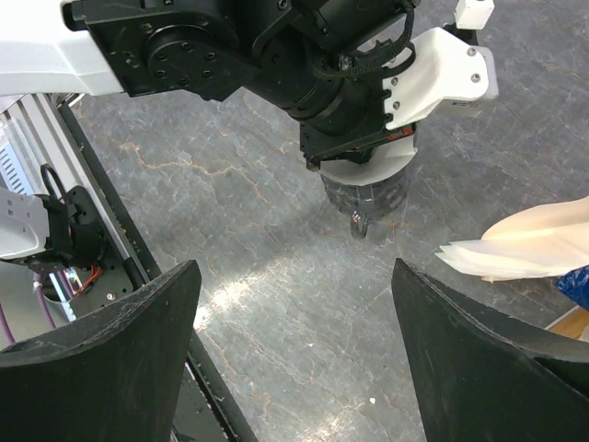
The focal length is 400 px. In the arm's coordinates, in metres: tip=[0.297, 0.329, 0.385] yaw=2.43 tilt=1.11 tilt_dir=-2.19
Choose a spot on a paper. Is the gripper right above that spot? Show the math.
Paper: pixel (541, 243)
Where the gripper would land: (355, 297)
Error right in the image ~ 0.199 m
Error up in the image ~ 0.048 m
Image right, in the arm's axes = (cos(yaw), sin(yaw)) = (cos(2.43), sin(2.43)) = (-0.757, 0.653)
Image up, in the arm's axes = (-sin(yaw), cos(yaw)) = (-0.653, -0.757)
Move = error right * image right + error up * image up = 0.199 * (-0.757, 0.653) + 0.048 * (-0.653, -0.757) = (-0.182, 0.094) m
New position = tip + move = (0.297, 0.329) + (-0.182, 0.094) = (0.115, 0.423) m
Length of the move = sqrt((-0.182)**2 + 0.094**2) = 0.205 m
Lined up (within 0.02 m)? 0.205 >= 0.02, so no
